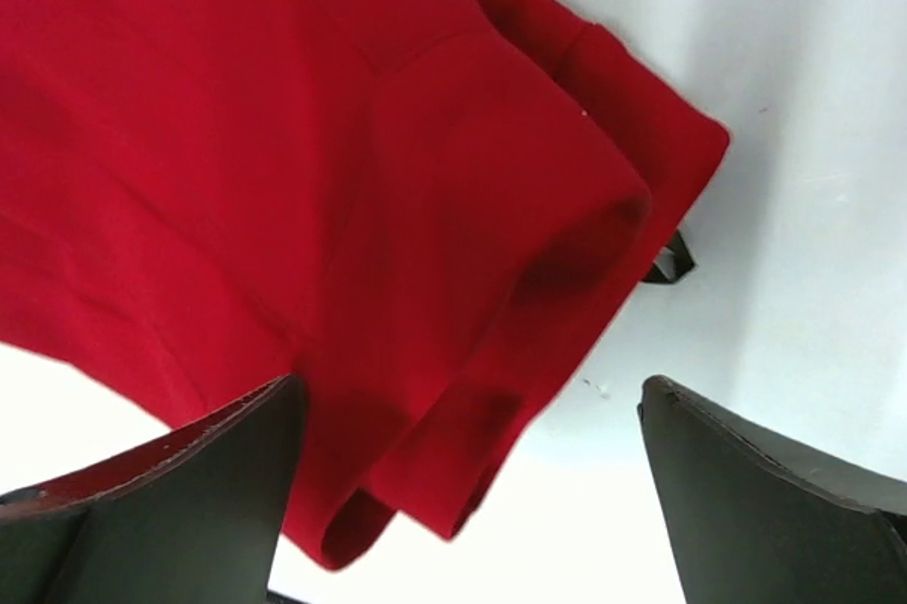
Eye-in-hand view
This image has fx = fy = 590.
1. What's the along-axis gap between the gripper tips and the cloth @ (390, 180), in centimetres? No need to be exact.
3 centimetres
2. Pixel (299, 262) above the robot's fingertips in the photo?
yes
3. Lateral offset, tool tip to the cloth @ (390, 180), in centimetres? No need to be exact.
left: 2 centimetres
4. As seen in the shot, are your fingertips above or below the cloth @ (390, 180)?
below
